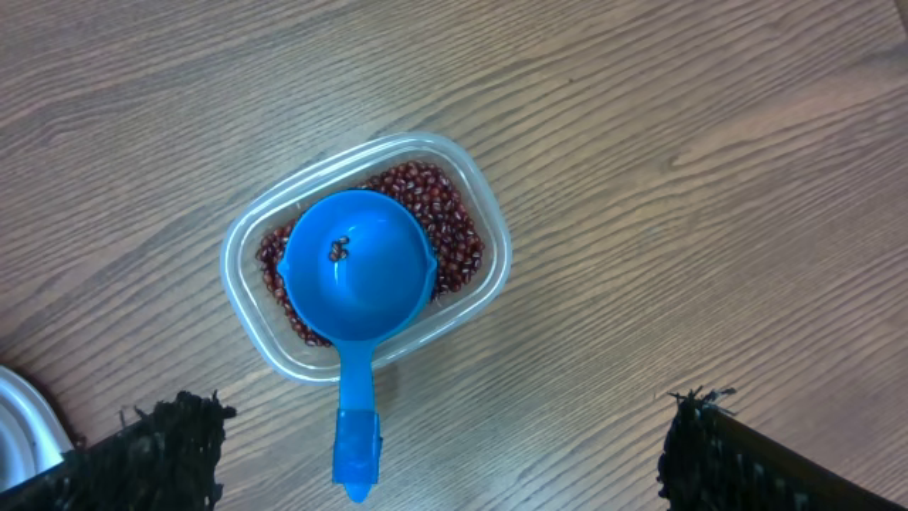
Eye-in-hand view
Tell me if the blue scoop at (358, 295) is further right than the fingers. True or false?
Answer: False.
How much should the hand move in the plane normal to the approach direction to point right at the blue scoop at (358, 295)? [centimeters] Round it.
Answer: 6 left, then 7 down
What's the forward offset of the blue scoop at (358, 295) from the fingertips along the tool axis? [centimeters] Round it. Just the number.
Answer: 17
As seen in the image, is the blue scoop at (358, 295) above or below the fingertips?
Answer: Above.
